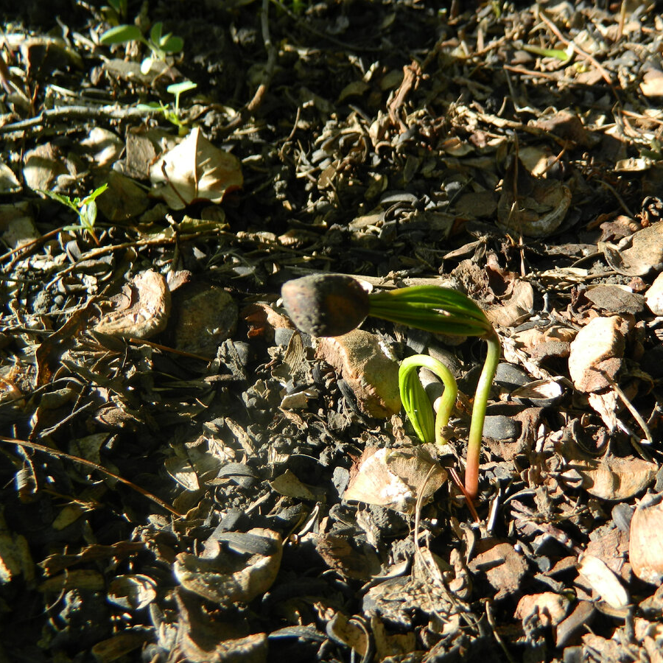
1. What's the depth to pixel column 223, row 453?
It's roughly 16.2 centimetres from the lens.
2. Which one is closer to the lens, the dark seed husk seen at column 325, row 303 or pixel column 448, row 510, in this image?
The dark seed husk seen at column 325, row 303 is closer to the camera.
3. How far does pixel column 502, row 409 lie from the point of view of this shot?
About 16.4 centimetres.
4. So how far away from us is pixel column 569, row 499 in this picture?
I'd estimate 15.2 centimetres.
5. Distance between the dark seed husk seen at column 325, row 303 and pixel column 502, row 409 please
It's about 6.9 centimetres.
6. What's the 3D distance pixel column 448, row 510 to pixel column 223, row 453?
Estimated: 5.8 centimetres.
